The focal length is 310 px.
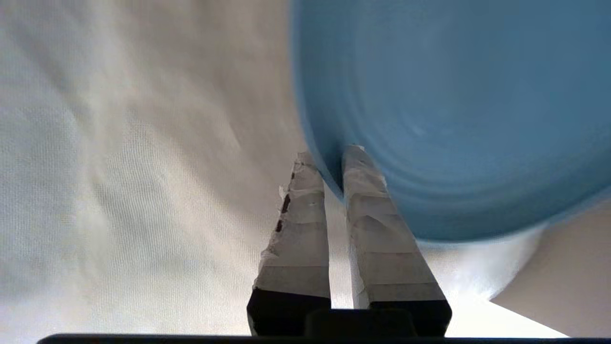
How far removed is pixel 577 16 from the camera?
0.15 m

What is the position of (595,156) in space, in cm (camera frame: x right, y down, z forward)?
(17.0, -1.2, 18.0)

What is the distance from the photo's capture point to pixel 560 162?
0.607 feet

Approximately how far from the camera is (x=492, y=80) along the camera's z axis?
173mm

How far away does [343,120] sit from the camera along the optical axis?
0.528ft

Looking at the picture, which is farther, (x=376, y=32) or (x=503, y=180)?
(x=503, y=180)

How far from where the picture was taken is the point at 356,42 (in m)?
0.15

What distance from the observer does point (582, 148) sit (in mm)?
181

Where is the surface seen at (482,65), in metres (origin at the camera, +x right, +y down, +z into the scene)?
(0.097, -0.061, 0.168)

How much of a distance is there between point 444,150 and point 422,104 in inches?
1.31

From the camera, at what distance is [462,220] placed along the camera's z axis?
0.19 metres

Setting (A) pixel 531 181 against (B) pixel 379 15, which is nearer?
(B) pixel 379 15

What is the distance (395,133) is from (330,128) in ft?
0.14

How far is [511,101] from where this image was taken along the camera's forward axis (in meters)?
0.18

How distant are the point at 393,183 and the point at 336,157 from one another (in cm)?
5.0

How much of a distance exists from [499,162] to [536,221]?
42mm

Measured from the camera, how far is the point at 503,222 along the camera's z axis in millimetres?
190

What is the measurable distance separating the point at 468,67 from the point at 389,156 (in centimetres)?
6.4

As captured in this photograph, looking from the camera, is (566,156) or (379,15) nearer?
(379,15)

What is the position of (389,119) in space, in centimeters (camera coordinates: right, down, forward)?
(4.6, -3.2, 17.2)
